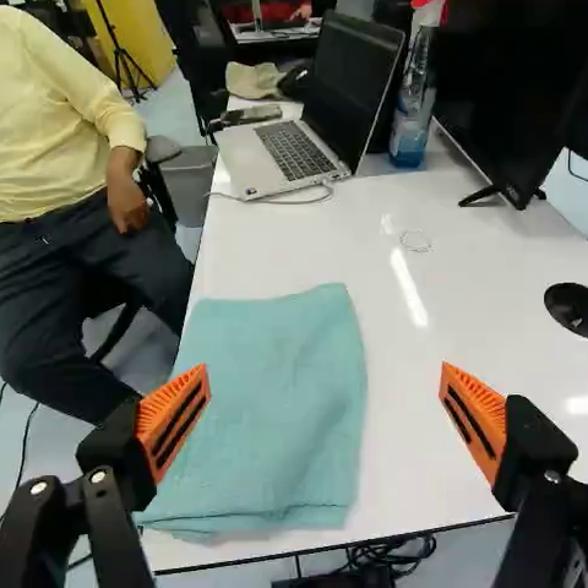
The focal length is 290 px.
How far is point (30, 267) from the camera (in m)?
0.701
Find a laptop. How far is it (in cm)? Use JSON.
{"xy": [286, 147], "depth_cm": 64.2}
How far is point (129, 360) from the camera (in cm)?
121.8
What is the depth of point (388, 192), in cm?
54.4
